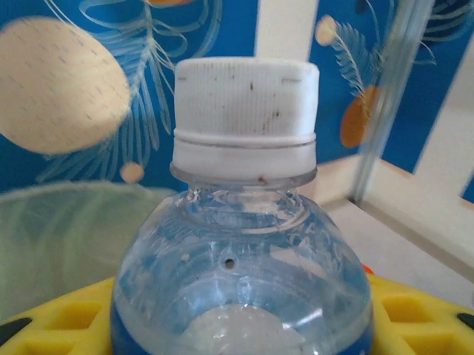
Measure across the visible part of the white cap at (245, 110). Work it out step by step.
True span: about 3.0 cm
Edges: (244, 180), (247, 57)
Span in the image = sqrt((247 - 244)^2 + (180 - 57)^2) = 123 px
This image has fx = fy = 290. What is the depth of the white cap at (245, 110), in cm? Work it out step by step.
Distance = focal length * true span / span in the image = 290 * 3.0 / 123 = 7.1 cm
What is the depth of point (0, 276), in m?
0.308
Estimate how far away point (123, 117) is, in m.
0.433
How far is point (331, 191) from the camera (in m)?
0.820
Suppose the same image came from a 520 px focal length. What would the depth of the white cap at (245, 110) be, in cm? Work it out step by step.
Distance = focal length * true span / span in the image = 520 * 3.0 / 123 = 12.7 cm
